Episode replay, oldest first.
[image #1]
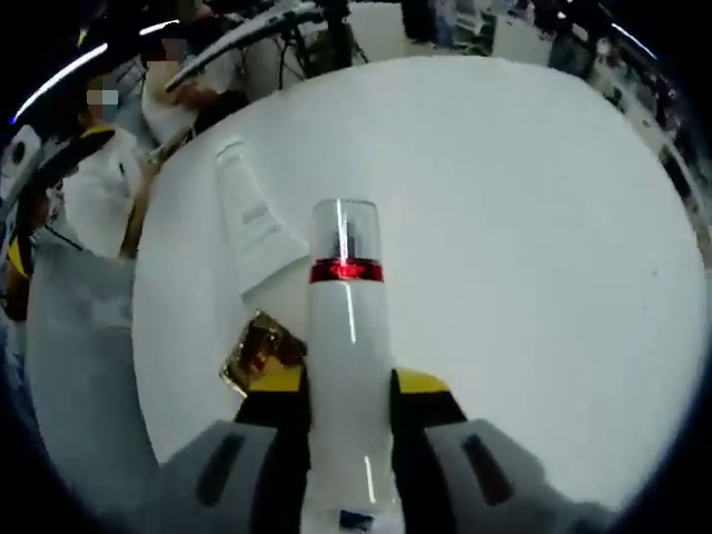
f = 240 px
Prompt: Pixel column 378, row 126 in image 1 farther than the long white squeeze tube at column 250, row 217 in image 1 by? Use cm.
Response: 4.4 centimeters

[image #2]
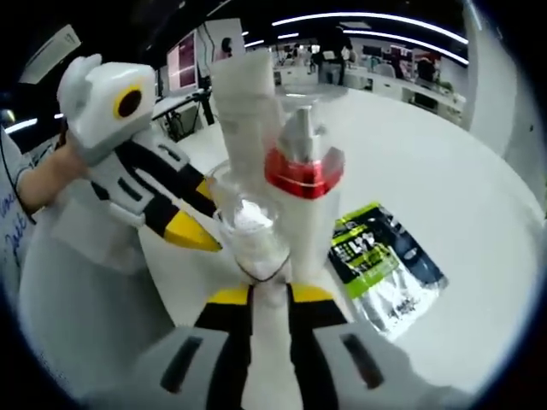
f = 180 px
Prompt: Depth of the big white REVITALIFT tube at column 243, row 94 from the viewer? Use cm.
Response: 8.7 centimeters

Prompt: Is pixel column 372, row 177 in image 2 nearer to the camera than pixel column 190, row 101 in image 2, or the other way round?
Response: pixel column 372, row 177 in image 2

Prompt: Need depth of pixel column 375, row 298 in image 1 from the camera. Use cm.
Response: 10.5 centimeters

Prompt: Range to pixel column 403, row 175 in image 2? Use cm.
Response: 25.6 centimeters

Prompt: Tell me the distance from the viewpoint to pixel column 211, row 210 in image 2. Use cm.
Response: 15.3 centimeters

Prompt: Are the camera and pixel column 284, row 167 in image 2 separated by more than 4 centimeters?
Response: yes

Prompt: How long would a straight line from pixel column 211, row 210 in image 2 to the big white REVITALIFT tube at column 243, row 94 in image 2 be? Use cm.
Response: 10.2 centimeters

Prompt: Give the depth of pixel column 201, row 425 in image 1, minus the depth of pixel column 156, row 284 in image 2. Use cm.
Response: -5.3 centimeters

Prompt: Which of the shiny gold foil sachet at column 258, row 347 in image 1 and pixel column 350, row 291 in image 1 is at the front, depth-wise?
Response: pixel column 350, row 291 in image 1

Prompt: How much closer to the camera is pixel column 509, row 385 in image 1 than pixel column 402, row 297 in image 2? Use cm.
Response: 2.4 centimeters

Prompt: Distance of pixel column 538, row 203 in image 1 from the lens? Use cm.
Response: 14.4 centimeters

